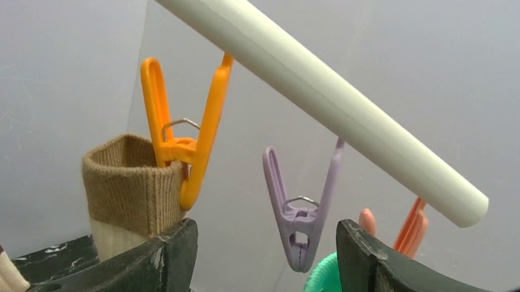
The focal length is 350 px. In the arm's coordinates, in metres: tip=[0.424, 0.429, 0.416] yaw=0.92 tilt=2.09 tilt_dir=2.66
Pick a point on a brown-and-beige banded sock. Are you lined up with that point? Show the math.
Brown-and-beige banded sock: pixel (125, 193)
Going straight down, the gripper lands at: (264, 225)
Gap right in the picture ≈ -0.053 m
Gap up in the picture ≈ -0.019 m (as if seen from straight overhead; perspective puts the point's pixel above the landing spot)
Picture right, in the arm's axes = (cos(yaw), sin(yaw)) = (cos(0.92), sin(0.92)) = (0.606, 0.796)
Picture up, in the arm's axes = (-sin(yaw), cos(yaw)) = (-0.796, 0.606)
Move = gap right × picture right + gap up × picture up = -0.053 × (0.606, 0.796) + (-0.019) × (-0.796, 0.606) = (-0.017, -0.054) m
Goal = tip + move = (0.424, 0.429) + (-0.017, -0.054) = (0.407, 0.375) m
Length of the move = √((-0.017)² + (-0.054)²) = 0.057 m
Lined up (within 0.02 m)? 0.057 ≥ 0.02, so no
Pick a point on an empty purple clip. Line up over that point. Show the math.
Empty purple clip: pixel (297, 216)
Going straight down, the gripper lands at: (264, 225)
Gap right in the picture ≈ 0.012 m
Gap up in the picture ≈ 0.002 m
Picture right, in the arm's axes = (cos(yaw), sin(yaw)) = (cos(0.92), sin(0.92)) = (0.606, 0.796)
Picture up, in the arm's axes = (-sin(yaw), cos(yaw)) = (-0.796, 0.606)
Move = gap right × picture right + gap up × picture up = 0.012 × (0.606, 0.796) + 0.002 × (-0.796, 0.606) = (0.006, 0.011) m
Goal = tip + move = (0.424, 0.429) + (0.006, 0.011) = (0.430, 0.440) m
Length of the move = √(0.006² + 0.011²) = 0.013 m
Lined up already (within 0.02 m)? 0.013 < 0.02, so yes
